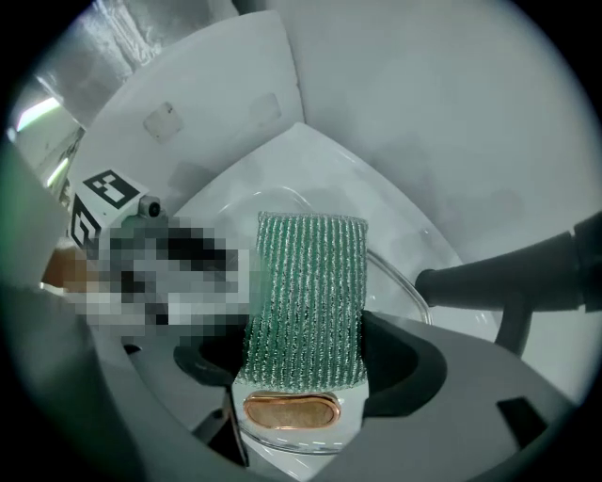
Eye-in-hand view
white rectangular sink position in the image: (315, 155)
